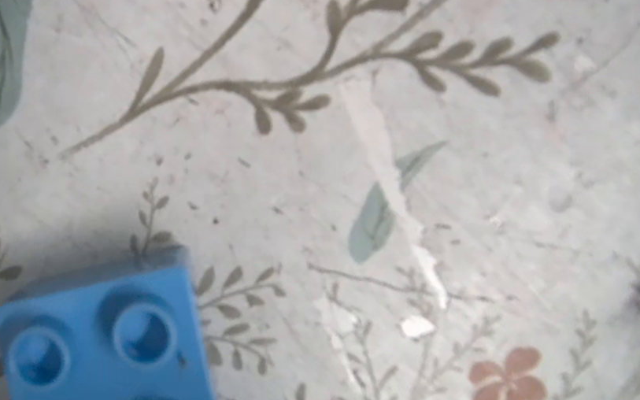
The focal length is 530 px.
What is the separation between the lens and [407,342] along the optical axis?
0.11 m

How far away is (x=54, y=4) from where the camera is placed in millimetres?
88

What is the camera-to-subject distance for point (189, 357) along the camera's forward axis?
0.08 metres

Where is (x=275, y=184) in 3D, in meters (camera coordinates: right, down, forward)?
(-0.009, -0.002, 0.099)

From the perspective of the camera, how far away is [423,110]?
0.342ft

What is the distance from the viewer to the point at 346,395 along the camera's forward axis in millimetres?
104

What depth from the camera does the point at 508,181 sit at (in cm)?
10.8

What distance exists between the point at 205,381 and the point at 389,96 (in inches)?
2.23

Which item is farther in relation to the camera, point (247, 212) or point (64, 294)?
point (247, 212)

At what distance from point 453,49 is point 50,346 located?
0.08m

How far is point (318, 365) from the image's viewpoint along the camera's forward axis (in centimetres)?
10.2

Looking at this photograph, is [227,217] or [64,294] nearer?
[64,294]

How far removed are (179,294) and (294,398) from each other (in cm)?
3.6

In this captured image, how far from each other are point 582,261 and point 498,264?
0.57 inches

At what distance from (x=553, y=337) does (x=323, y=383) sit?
42 millimetres

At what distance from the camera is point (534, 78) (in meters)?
0.11

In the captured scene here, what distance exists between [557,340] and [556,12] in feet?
0.18

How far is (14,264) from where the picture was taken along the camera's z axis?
0.290 feet

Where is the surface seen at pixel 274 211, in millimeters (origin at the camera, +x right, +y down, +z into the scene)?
(-9, 2, 99)

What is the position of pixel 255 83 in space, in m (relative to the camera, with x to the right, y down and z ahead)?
(-0.012, -0.020, 0.097)
